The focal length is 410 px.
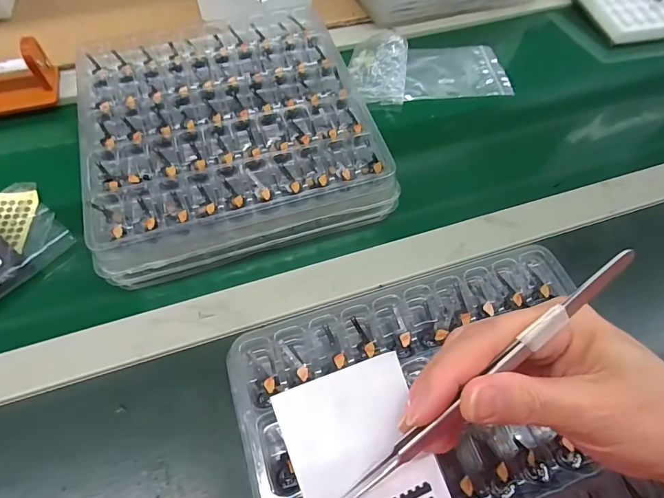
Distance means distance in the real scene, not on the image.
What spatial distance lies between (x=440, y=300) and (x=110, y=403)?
257mm

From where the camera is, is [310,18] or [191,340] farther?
[310,18]

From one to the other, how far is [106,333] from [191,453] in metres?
0.121

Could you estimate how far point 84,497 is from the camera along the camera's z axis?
277 mm

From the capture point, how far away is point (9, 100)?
0.472m

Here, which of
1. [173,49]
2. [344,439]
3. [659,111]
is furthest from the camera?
[659,111]

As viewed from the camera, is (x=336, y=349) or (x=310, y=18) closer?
(x=336, y=349)

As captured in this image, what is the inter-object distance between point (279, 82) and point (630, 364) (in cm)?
36.5

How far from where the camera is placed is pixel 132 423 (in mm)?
301

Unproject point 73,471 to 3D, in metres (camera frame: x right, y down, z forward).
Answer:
(-0.180, 0.155, 0.286)

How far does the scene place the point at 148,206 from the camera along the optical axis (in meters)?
0.338

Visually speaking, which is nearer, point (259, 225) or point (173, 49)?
point (259, 225)

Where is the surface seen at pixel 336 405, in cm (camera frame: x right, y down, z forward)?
(0.2, 7.3, 19.1)

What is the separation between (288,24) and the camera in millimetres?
448

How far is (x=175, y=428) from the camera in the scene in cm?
29.7

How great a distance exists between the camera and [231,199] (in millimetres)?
343

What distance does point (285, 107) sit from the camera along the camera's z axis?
0.392m

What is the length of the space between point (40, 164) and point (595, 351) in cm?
64.7

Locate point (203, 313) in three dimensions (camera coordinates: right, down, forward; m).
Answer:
(-0.108, 0.054, 0.346)

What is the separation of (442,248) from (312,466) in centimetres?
24.5

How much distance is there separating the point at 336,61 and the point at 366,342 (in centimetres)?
29.0

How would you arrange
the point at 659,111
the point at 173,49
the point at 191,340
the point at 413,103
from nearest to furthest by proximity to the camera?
the point at 191,340
the point at 173,49
the point at 413,103
the point at 659,111

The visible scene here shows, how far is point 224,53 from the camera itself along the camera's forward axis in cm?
43.0
